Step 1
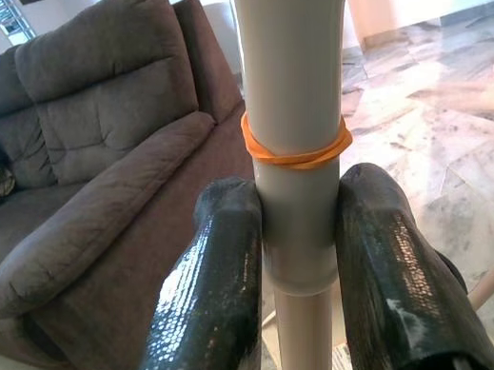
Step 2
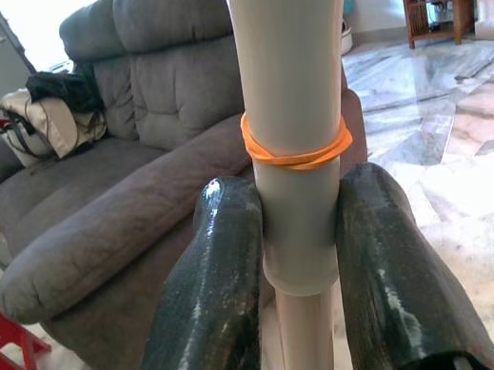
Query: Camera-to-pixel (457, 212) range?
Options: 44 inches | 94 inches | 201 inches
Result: 44 inches
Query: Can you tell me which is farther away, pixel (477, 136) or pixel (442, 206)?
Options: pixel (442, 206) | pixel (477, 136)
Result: pixel (477, 136)
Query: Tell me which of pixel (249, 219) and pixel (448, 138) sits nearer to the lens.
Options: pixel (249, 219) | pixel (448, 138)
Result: pixel (249, 219)
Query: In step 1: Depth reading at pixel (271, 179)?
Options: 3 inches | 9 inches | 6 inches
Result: 3 inches
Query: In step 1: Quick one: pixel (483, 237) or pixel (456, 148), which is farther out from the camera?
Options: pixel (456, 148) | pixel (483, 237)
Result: pixel (456, 148)
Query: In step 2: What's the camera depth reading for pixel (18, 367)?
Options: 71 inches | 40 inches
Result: 40 inches
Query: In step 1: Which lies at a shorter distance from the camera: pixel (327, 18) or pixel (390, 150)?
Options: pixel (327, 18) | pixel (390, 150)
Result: pixel (327, 18)
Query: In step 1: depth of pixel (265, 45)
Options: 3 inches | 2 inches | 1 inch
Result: 3 inches
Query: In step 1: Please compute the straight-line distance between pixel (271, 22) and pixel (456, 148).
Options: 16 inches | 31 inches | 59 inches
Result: 59 inches
